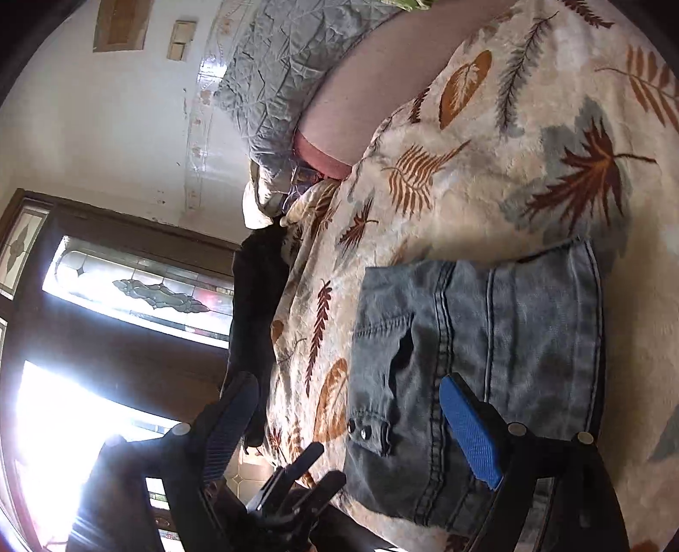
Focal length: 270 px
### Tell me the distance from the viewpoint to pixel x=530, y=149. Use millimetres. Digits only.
177

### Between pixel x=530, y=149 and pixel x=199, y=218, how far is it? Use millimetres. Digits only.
1546

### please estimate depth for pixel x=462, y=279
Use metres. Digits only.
0.170

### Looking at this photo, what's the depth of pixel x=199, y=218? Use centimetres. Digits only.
135.8

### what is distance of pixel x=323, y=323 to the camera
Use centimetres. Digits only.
49.0

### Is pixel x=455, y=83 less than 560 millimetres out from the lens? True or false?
true

